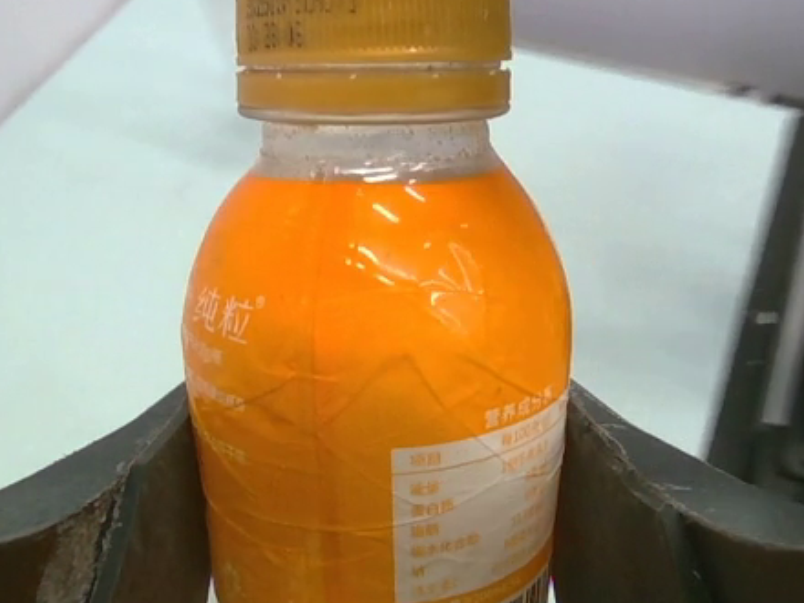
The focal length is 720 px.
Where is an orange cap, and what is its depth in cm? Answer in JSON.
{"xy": [373, 11], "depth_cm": 8.6}
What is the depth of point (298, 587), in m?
0.10
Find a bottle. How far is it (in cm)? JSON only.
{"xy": [377, 404], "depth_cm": 9.0}
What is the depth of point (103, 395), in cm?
52.8
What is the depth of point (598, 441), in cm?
10.5
